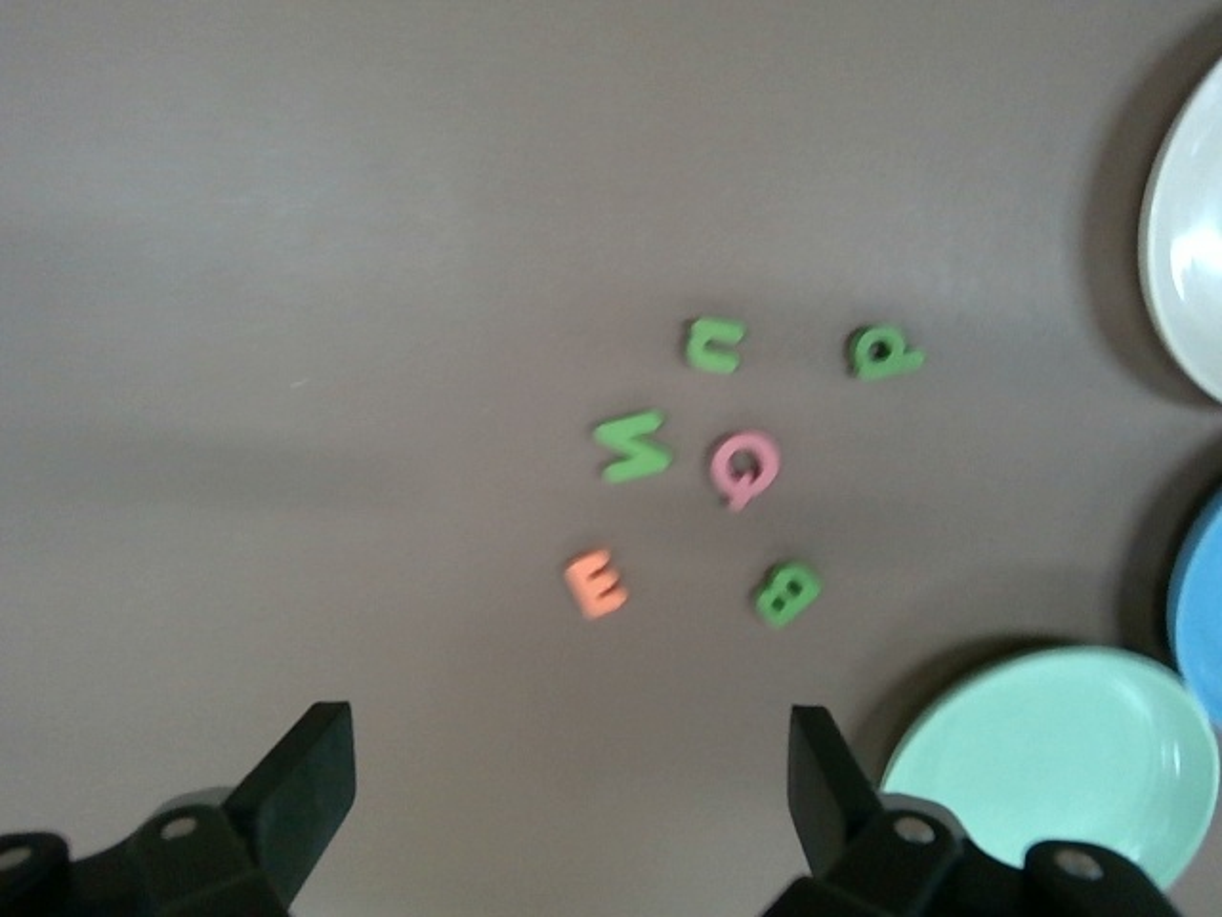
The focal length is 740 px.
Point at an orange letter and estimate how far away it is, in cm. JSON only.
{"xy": [592, 577], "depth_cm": 38.0}
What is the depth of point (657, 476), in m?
0.37
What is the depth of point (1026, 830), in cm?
44.2
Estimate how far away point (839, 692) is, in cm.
41.4
